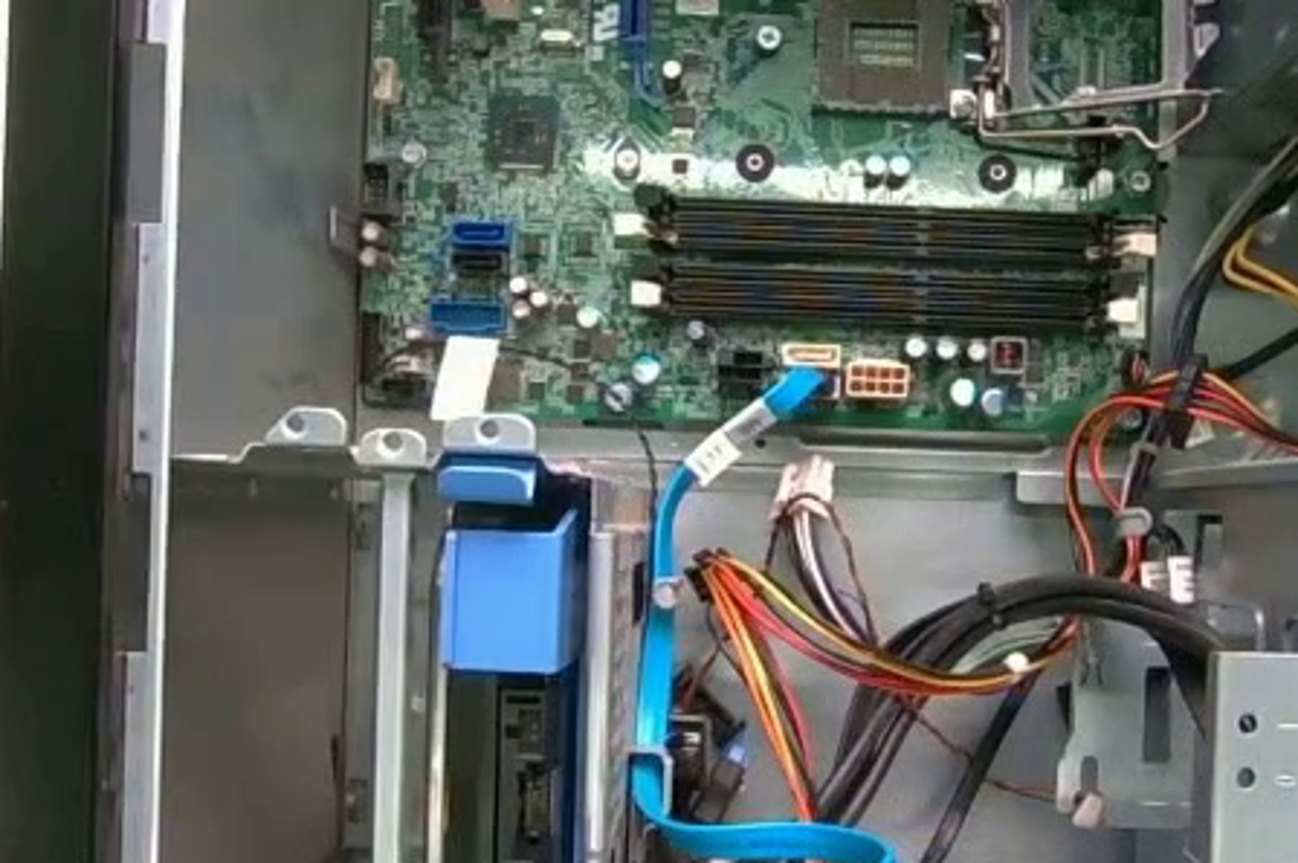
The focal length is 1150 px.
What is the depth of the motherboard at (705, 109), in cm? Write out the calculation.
Actual span ≈ 24.0 cm
Edge pixels: (373, 100), (1155, 123)
Apparent span = √((1155 - 373)² + (123 - 100)²) = 782 px
Depth = focal length · actual span / apparent span = 1150 · 24.0 / 782 = 35.3 cm
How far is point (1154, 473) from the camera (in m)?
0.340
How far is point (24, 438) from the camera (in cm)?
19.7
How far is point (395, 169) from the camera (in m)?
0.347
